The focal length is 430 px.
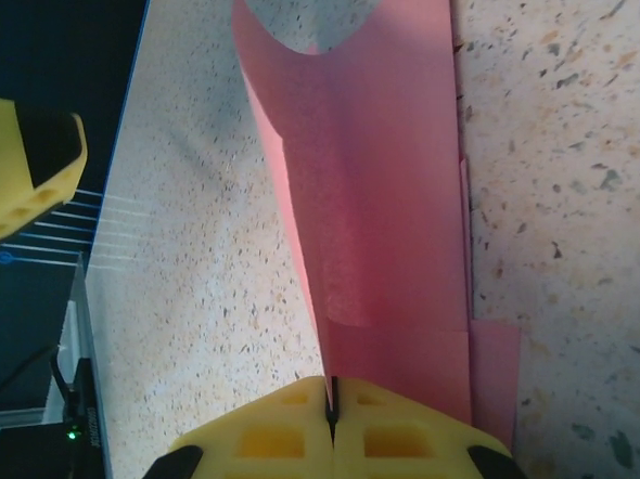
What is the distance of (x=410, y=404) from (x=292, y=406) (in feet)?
0.07

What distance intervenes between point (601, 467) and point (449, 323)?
0.04 meters

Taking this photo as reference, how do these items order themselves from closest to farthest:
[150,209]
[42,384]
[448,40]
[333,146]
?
1. [448,40]
2. [333,146]
3. [150,209]
4. [42,384]

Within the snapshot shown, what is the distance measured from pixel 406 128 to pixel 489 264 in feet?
0.14

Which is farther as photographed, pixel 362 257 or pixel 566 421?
pixel 362 257

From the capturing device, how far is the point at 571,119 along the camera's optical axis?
0.08 metres

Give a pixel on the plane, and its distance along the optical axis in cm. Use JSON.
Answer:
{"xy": [371, 217], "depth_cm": 11.7}

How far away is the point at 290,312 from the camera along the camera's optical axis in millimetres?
150

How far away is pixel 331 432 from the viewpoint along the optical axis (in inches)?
2.61

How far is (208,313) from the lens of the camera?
20.7cm

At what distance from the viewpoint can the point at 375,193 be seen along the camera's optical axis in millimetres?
117

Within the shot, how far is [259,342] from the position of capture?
164mm

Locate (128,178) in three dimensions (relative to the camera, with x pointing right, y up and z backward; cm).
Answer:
(-18.4, 5.9, -41.0)

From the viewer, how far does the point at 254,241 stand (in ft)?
0.59

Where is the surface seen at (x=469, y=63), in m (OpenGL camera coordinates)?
(0.036, 0.043, -0.102)

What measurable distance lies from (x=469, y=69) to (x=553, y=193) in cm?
3.9

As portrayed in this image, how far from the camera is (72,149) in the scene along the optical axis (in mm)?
145

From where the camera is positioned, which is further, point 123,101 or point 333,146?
point 123,101
